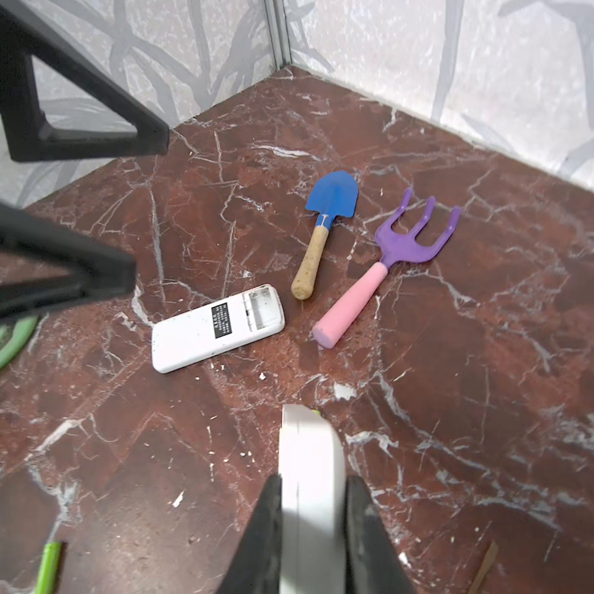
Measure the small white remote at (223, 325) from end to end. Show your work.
True size: about 13.3 cm
Opposite edges: (152, 351), (280, 305)
Size in the image = sqrt((280 - 152)^2 + (351 - 305)^2) = 136 px
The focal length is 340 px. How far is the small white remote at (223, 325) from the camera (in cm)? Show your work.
Depth = focal length * true size / size in the image = 340 * 13.3 / 136 = 33.2 cm
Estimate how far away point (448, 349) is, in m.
0.31
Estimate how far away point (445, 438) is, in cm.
26.9
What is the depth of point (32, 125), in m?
0.16
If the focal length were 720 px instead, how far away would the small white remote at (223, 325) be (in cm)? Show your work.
Depth = focal length * true size / size in the image = 720 * 13.3 / 136 = 70.4 cm
